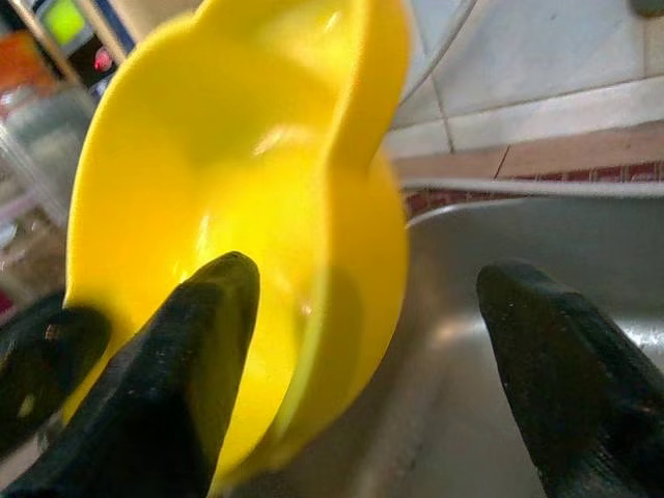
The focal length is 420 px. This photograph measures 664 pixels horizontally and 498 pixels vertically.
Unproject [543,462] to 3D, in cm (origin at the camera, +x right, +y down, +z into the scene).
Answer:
(3.7, 3.8, 7.3)

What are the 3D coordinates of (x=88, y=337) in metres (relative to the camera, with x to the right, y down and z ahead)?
(-0.077, 0.029, 0.132)

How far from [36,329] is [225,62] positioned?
9.5 cm

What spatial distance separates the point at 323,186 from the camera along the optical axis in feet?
0.22

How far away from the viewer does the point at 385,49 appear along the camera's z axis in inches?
2.66

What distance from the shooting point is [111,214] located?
14.3 cm

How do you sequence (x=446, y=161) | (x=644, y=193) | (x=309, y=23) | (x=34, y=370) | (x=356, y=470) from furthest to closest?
1. (x=446, y=161)
2. (x=356, y=470)
3. (x=644, y=193)
4. (x=34, y=370)
5. (x=309, y=23)

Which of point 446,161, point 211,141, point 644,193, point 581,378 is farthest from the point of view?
point 446,161

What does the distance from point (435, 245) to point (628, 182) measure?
149 millimetres

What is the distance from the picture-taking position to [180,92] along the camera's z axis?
0.397 ft

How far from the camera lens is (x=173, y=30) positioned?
0.10 m

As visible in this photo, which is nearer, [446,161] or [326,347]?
[326,347]

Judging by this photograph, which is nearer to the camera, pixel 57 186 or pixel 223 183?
pixel 223 183

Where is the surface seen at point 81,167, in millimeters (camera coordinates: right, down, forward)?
(-79, -25, 131)

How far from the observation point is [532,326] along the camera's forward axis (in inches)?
3.02

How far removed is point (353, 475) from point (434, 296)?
170 millimetres

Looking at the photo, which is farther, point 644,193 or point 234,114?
point 644,193

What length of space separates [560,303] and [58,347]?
132mm

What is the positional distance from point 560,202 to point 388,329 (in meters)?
0.28

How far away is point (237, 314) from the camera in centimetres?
8.5

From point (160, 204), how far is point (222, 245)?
2.7cm

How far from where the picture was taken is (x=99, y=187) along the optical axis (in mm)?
137

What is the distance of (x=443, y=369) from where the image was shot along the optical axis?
0.40 m
